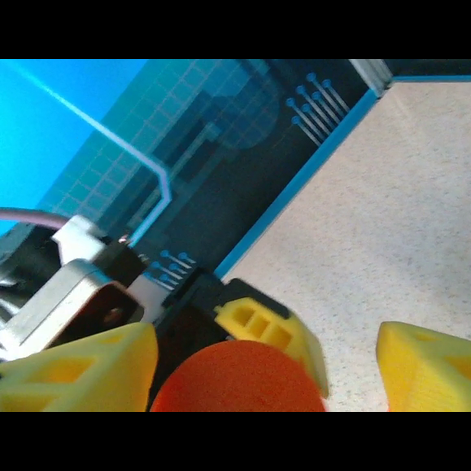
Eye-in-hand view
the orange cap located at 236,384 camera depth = 3.4 inches
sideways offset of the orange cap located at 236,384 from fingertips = 0.3 inches to the left
